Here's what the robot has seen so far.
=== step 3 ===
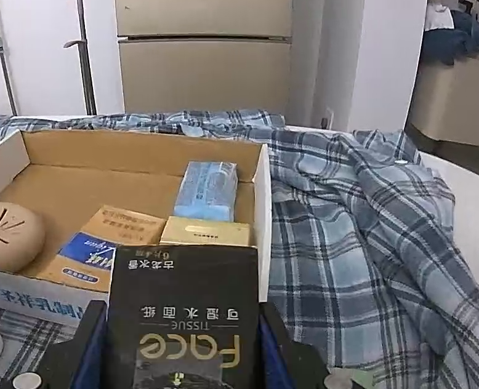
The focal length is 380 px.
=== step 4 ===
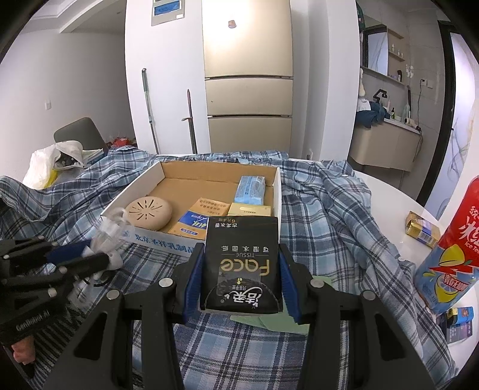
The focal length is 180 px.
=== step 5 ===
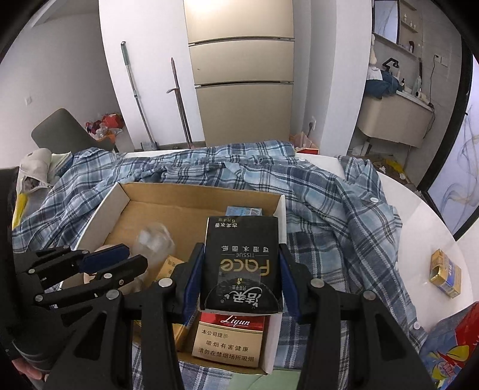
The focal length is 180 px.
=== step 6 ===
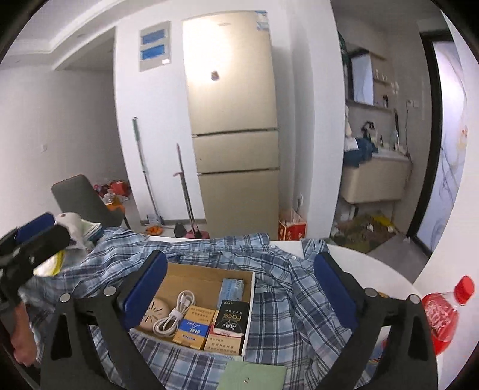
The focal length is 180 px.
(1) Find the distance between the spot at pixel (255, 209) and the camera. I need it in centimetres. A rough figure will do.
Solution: 125
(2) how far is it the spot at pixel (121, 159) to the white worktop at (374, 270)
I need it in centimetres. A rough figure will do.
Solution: 377
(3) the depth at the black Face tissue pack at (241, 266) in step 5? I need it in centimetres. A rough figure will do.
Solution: 10
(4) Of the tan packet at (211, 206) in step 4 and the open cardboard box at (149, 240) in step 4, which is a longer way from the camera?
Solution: tan packet
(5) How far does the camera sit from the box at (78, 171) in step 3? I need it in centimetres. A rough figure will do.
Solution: 33
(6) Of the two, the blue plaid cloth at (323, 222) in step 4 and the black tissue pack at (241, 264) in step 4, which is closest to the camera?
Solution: black tissue pack
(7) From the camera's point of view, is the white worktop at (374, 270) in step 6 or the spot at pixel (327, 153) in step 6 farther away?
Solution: spot at pixel (327, 153) in step 6
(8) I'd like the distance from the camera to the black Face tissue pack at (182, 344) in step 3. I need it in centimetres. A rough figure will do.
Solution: 10
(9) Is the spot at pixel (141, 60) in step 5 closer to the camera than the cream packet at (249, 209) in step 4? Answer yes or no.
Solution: No.
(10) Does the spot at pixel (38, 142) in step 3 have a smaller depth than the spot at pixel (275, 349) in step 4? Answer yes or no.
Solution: No.
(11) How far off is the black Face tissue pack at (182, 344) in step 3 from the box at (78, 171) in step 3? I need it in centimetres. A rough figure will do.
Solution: 28
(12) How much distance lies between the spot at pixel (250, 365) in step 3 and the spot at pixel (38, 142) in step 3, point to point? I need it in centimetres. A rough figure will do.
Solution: 32
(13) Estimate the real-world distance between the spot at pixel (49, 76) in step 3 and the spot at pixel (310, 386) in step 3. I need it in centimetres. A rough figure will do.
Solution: 180
